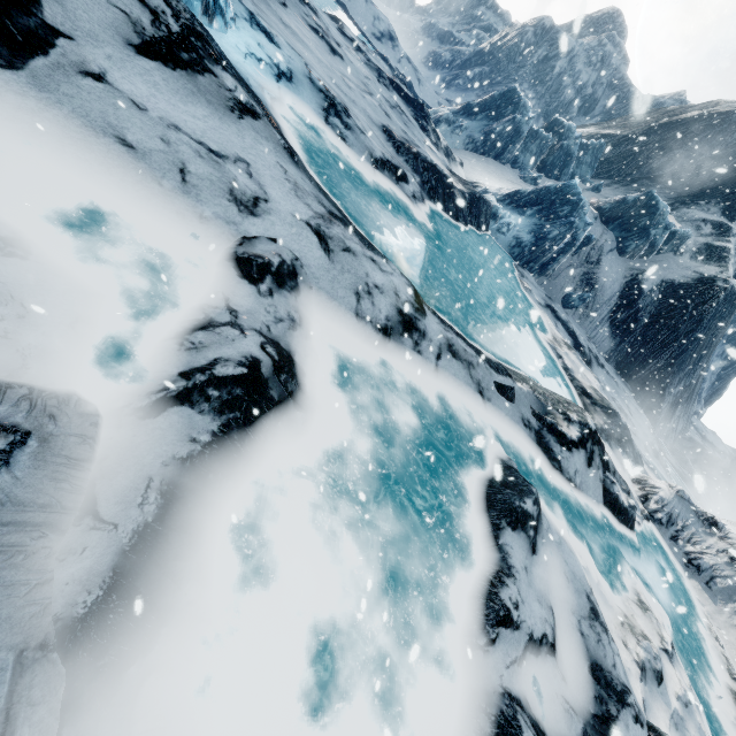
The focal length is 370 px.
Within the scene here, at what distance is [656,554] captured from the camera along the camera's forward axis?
37.6 ft

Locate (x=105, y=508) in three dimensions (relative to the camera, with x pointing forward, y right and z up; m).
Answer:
(2.40, -1.71, -0.92)

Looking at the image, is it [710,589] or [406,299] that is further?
[710,589]

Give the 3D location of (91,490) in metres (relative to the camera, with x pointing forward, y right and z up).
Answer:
(2.46, -1.85, -0.82)

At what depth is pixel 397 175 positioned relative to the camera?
13.2 meters

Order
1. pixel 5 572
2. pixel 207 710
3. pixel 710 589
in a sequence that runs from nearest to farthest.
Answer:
pixel 5 572
pixel 207 710
pixel 710 589

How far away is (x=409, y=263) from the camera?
1027 centimetres

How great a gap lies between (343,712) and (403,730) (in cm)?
69

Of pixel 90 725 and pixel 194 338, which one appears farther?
pixel 194 338

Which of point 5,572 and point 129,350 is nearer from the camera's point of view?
point 5,572

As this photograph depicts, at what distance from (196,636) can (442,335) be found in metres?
6.28

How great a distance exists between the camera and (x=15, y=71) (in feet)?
12.1

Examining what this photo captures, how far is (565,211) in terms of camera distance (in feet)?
89.9

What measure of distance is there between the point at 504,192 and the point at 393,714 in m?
30.9

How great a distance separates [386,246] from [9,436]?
8.69 meters

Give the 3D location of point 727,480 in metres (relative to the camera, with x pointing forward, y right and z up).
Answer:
(33.25, 32.47, -10.13)

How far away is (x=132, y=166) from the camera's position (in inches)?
167

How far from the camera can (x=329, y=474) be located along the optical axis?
13.5 ft

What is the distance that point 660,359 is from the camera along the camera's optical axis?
97.7 ft

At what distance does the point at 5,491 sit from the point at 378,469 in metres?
3.56

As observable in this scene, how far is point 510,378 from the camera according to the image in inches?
369

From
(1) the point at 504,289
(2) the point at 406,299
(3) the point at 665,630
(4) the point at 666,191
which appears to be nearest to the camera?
(2) the point at 406,299

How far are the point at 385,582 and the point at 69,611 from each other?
9.25 feet
